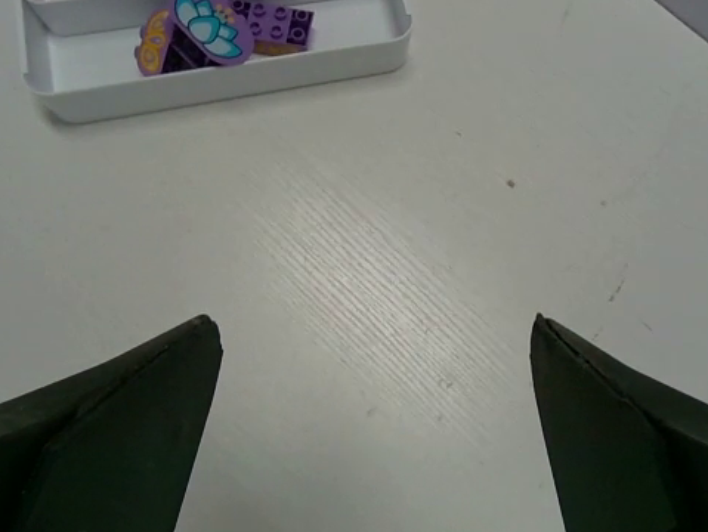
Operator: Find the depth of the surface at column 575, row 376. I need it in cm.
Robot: Around 11.1 cm.
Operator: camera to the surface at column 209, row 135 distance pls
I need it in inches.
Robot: Around 17.2 in.
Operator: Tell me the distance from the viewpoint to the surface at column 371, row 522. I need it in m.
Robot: Around 0.378 m.
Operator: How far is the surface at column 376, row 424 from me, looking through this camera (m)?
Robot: Around 0.392 m.
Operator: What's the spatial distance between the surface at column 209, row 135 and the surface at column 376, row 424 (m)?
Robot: Around 0.242 m.
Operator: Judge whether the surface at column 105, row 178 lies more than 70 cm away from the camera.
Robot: No.
